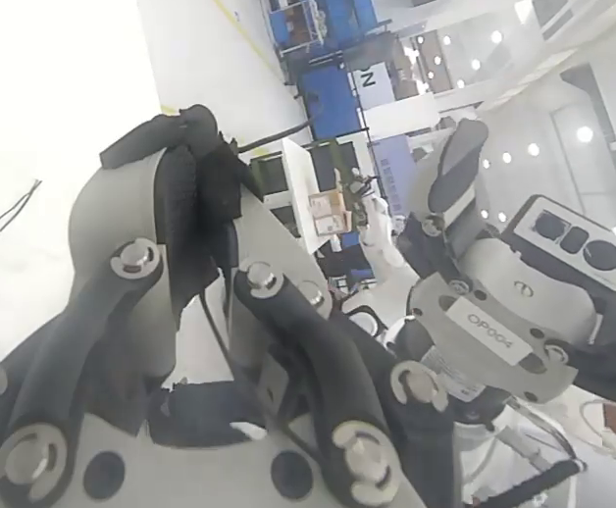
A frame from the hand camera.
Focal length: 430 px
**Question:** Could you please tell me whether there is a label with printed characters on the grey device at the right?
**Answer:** Yes, there is.

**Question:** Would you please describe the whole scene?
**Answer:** A grey and black robotic gripper fills much of the foreground, with another grey mechanical device carrying a white label at the right. Behind them is a bright indoor space with blue objects, a cardboard-coloured box, some cables and many round lights. The view is tilted, and a large, very bright white area fills the upper left.

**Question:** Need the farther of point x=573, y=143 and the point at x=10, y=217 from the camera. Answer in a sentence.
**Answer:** Of the pair point x=573, y=143 and the point at x=10, y=217, the one farther out is point x=573, y=143.

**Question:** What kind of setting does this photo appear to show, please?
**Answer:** An indoor workshop or lab-like space.

